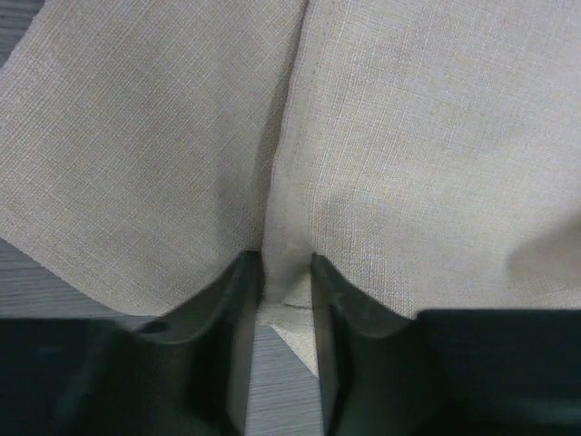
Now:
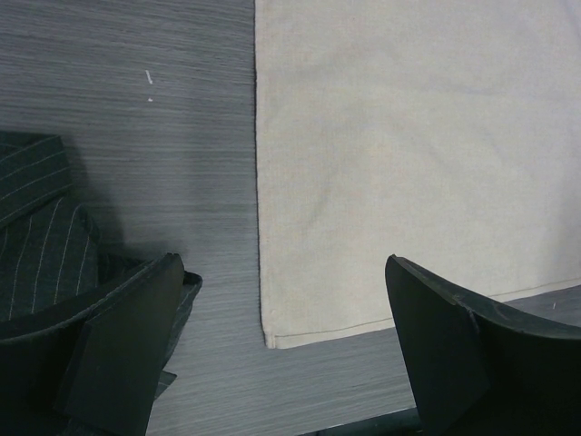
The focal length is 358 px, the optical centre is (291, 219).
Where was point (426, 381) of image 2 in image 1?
on the gripper
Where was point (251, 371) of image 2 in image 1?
out of view
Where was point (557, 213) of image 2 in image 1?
out of view
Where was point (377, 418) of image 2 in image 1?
out of view
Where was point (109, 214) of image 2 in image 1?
out of view
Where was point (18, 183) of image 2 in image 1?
out of view
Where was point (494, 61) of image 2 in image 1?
out of view
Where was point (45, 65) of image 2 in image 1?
out of view
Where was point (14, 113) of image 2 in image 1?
out of view
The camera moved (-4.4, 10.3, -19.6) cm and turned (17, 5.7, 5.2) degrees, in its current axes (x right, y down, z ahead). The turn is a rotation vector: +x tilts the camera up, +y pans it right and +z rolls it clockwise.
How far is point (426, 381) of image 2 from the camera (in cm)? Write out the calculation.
Same point in image 1: it moves with the camera, so can't triangulate
Depth: about 10.7 cm
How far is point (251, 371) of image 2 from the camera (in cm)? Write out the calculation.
Same point in image 1: out of view, so can't triangulate
Depth: about 33.2 cm
